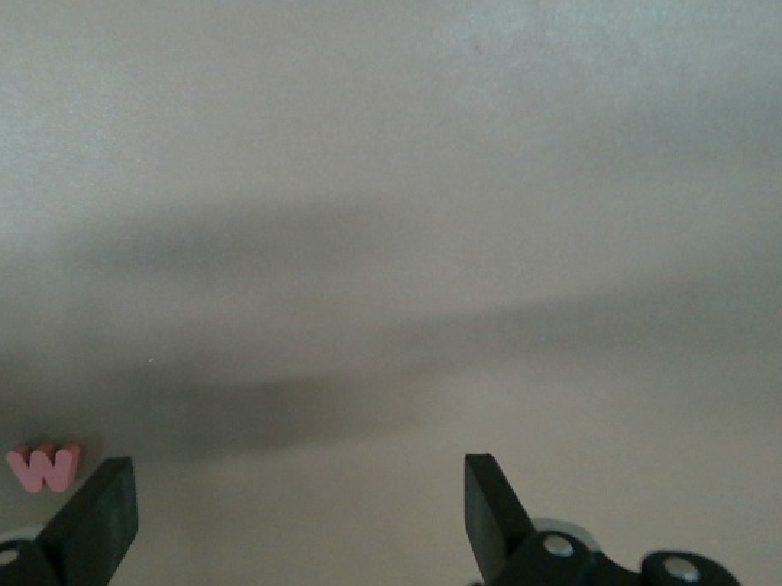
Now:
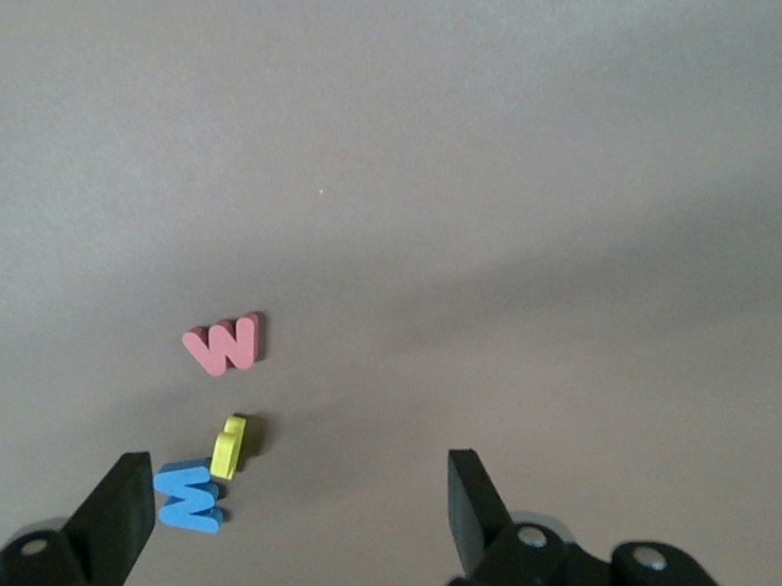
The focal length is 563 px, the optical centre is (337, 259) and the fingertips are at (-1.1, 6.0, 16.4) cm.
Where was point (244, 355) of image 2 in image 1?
[59, 479]
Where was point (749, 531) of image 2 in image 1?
out of view
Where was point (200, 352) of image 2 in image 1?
[21, 470]
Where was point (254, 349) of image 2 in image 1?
[70, 475]
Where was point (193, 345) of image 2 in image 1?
[15, 462]
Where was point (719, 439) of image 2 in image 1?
out of view
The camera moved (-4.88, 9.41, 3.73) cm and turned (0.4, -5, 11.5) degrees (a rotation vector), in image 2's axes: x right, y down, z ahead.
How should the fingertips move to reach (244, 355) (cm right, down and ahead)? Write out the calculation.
Match in image 1: (59, 479)
Lens distortion: small
Corrected for the turn = (59, 479) rotated by (-0.4, 5, -11.5) degrees = (164, 521)
Parallax in y = 521 - 355 = 166 px
Pixels from centre = 521 - 259 = 262 px
Depth = (focal length * move down - pixels from centre * move ahead) / parallax = (563 * 9.41 - 262 * 3.73) / 166 = (5297.83 - 977.26) / 166 = 4320.57 / 166 = 26.0 cm
Right of the camera = (x - centre x) * depth / focal length = (244 - 337) * 26.0 / 563 = -4.3 cm
Down from the camera = (y - centre y) * depth / focal length = (355 - 259) * 26.0 / 563 = 4.4 cm
Offset = (right, down, depth) - fingertips = (-4.3, 4.4, 26.0) - (-1.1, 6.0, 16.4) = (-3.2, -1.6, 9.6) cm
Between the fingers? no
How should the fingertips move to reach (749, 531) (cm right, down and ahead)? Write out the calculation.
Match in image 1: out of view, so can't triangulate
Depth by eye: about 25.7 cm
Right of the camera: about 19.0 cm
Down from the camera: about 12.6 cm
Offset = (right, down, depth) - fingertips = (19.0, 12.6, 25.7) - (-1.1, 6.0, 16.4) = (20.1, 6.6, 9.3) cm
Between the fingers? no
